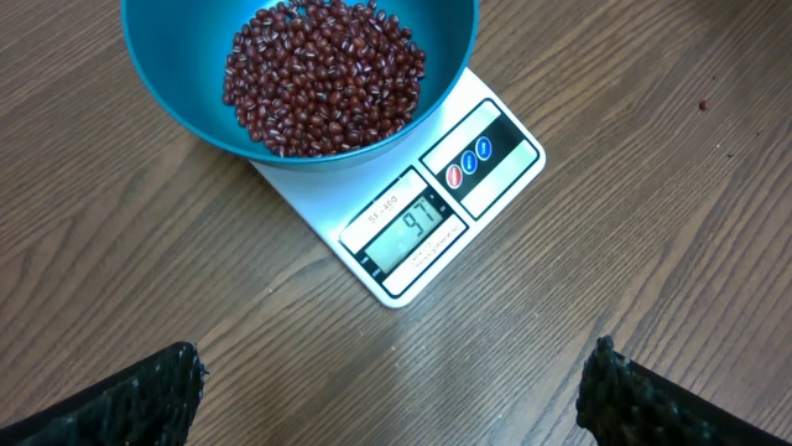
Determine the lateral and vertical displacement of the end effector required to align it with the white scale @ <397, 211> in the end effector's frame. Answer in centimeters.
Right 0.1 cm; down 3.4 cm

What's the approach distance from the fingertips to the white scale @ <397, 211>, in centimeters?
Approx. 16.4 cm

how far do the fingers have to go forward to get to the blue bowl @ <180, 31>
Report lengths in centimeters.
Approx. 16.6 cm

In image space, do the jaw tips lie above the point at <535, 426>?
Yes

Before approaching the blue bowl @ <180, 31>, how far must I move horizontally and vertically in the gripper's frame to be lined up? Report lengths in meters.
Left 0.116 m; up 0.071 m

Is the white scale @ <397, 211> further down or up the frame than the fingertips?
Up

